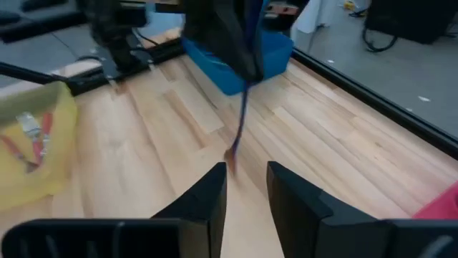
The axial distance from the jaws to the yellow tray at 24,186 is 20.6 cm.
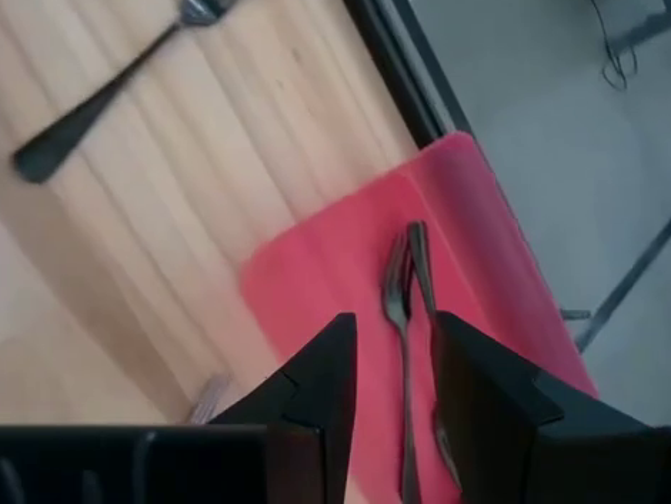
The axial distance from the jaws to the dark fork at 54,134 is 15.6 cm.
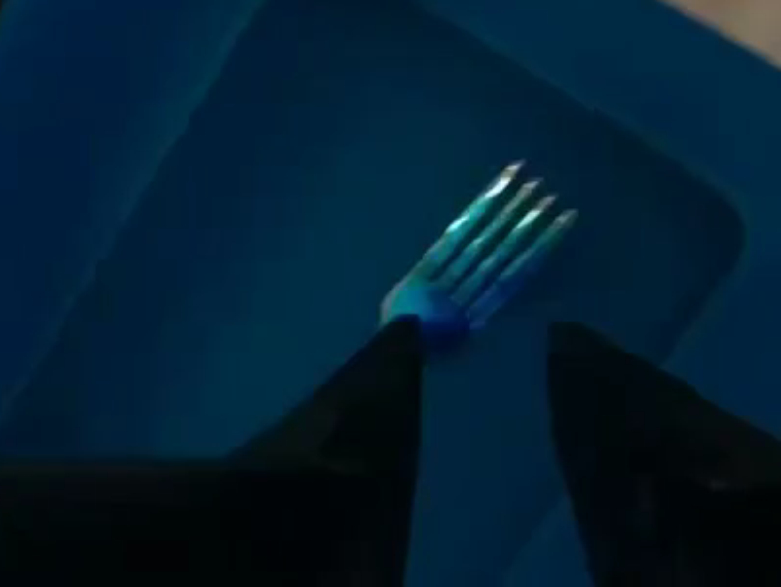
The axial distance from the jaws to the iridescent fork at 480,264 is 7.3 cm.
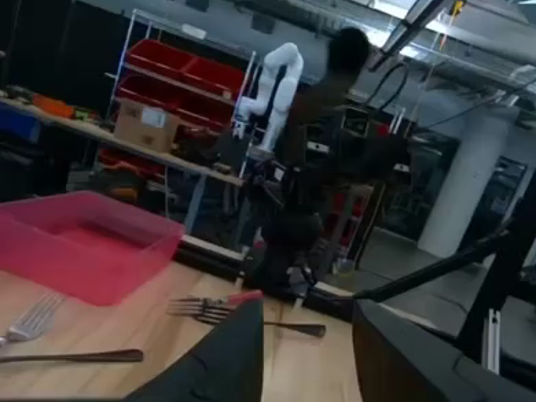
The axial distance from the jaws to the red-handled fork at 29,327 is 29.1 cm.
